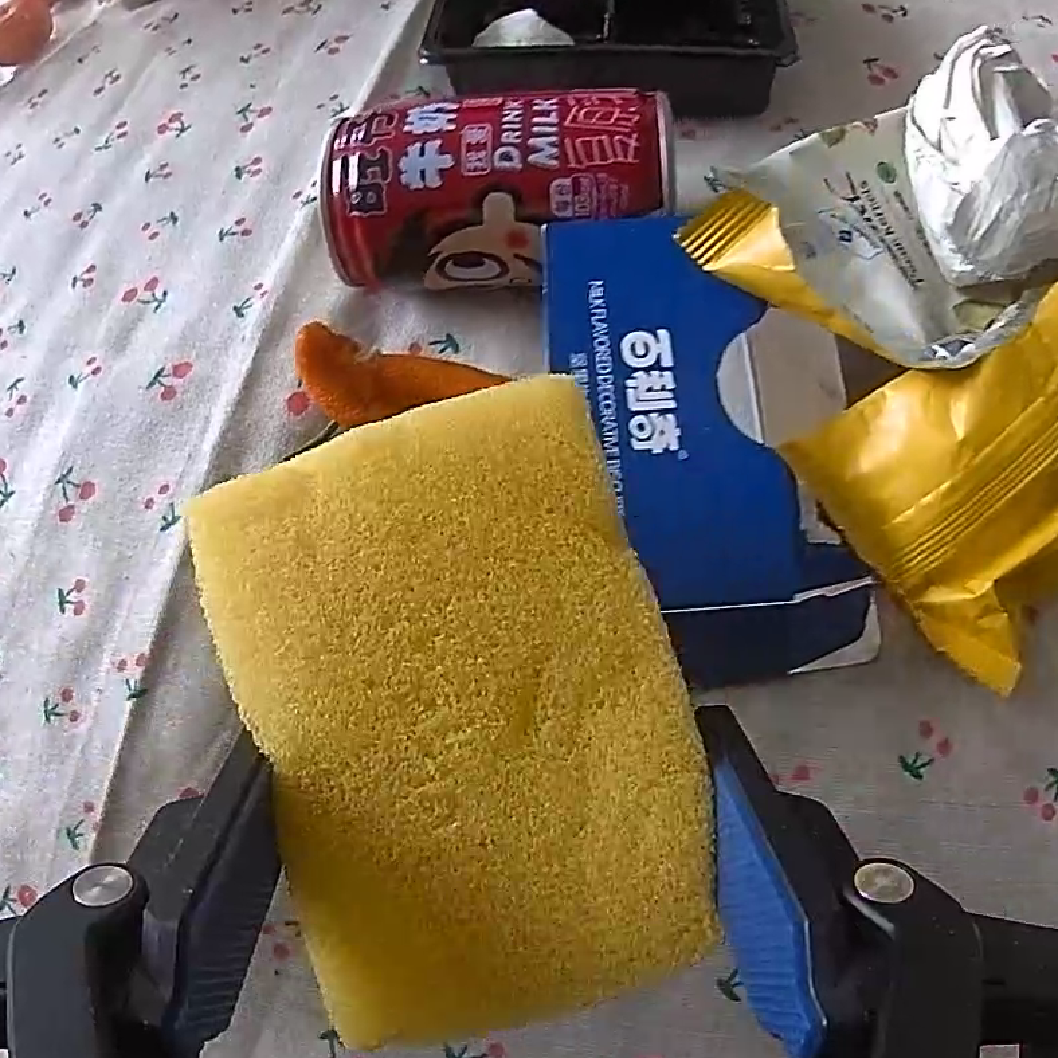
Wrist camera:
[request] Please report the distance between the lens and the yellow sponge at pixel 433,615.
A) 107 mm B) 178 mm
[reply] A)
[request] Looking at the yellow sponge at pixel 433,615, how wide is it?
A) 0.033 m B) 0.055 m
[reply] B)
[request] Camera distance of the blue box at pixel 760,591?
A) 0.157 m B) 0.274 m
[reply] A)
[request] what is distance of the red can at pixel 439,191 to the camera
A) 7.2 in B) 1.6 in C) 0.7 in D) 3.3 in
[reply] A)
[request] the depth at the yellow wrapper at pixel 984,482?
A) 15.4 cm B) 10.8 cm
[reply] A)
